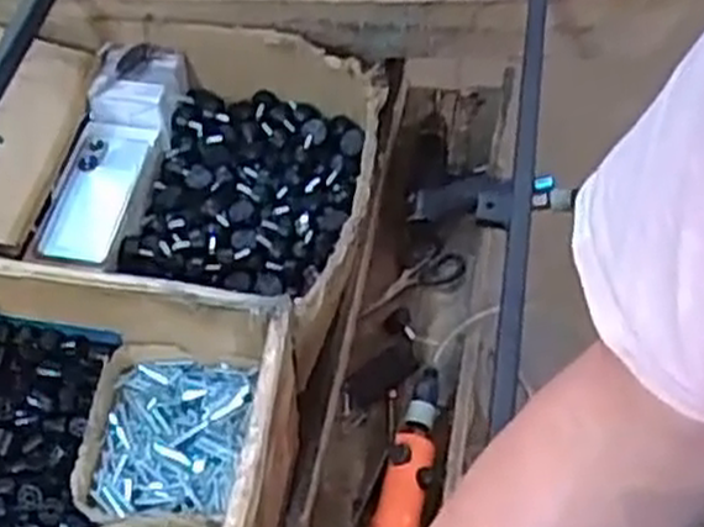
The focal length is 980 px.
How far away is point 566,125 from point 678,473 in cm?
72.9

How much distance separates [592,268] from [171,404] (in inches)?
20.31

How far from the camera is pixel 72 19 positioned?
1.06m

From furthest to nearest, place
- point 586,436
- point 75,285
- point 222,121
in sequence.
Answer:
point 222,121, point 75,285, point 586,436

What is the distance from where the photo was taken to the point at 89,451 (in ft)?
2.60

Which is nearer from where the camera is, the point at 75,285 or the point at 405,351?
the point at 75,285

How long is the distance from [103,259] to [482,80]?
53.0cm

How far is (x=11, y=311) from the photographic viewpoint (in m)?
0.85

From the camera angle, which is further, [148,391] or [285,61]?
[285,61]

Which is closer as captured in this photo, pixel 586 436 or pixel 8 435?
pixel 586 436

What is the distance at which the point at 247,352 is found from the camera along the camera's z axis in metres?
0.84

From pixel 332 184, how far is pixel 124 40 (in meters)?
0.29

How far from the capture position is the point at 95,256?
95.9 cm

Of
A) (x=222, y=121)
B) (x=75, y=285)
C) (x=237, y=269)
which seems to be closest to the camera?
(x=75, y=285)

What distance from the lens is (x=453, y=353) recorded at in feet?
3.14

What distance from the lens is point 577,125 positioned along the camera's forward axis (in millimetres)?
1125

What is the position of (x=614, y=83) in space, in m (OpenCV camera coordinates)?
(0.290, -0.201, 1.114)

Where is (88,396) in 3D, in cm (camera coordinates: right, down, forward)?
(-22.9, 11.6, 84.4)

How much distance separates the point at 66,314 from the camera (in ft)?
2.75

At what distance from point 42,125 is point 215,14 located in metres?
0.23

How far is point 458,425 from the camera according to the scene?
0.91m

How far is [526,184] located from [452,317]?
11.49 inches

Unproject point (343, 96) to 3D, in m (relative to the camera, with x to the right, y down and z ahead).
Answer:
(-0.009, -0.174, 1.023)
